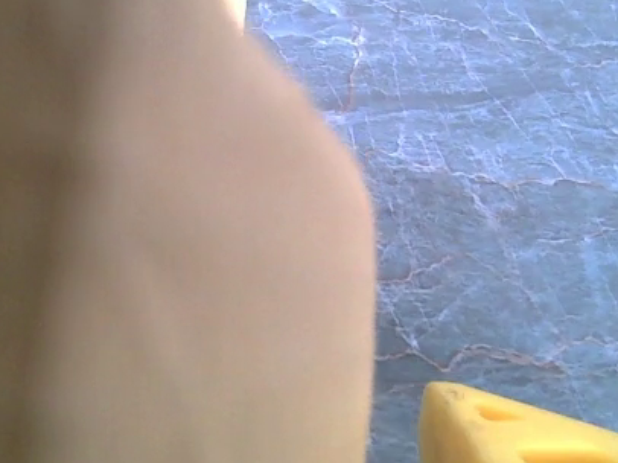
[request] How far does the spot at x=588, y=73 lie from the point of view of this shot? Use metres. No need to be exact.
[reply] 0.21
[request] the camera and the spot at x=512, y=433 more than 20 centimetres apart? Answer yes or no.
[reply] no
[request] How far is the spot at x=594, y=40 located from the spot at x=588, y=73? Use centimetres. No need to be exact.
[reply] 2
